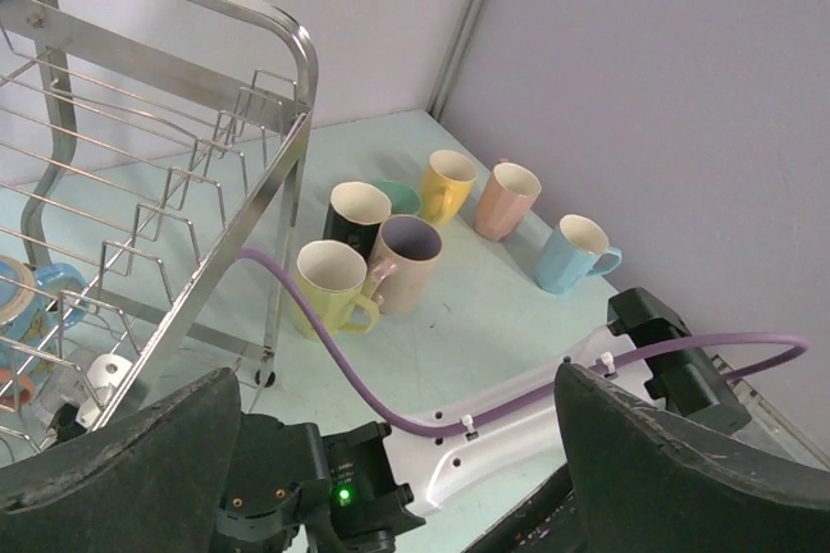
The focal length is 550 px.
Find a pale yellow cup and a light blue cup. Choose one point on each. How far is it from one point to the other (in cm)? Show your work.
Pale yellow cup: pixel (451, 169), depth ≈ 88.5 cm
Light blue cup: pixel (579, 256), depth ≈ 81.3 cm
Difference across the image ≈ 23.4 cm
Depth difference = 88.5 - 81.3 = 7.2 cm
Total distance = sqrt(difference across the image^2 + depth difference^2) = sqrt(23.4^2 + 7.2^2) = 24.5 cm
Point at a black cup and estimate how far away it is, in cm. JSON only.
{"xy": [358, 214], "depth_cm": 75.6}
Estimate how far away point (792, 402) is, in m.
0.843
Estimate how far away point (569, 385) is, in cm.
13.5
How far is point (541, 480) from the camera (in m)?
0.676
